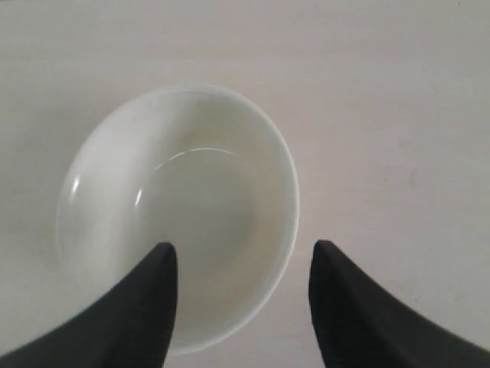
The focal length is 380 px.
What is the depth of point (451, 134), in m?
0.195
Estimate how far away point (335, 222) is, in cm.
20.1
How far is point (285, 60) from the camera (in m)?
0.233
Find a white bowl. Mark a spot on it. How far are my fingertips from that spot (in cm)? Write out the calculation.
Where the fingertips would meet: at (242, 269), depth ≈ 12.0 cm
White bowl: at (187, 168), depth ≈ 23.6 cm
Ahead = object depth − fingertip depth = 23.6 − 12.0 = 11.6 cm
Right of the fingertips ≈ -3.4 cm
Down from the fingertips ≈ -3.2 cm
Distance = √(ahead² + right² + down²) = √(11.6² + (-3.4)² + (-3.2)²) = 12.5 cm
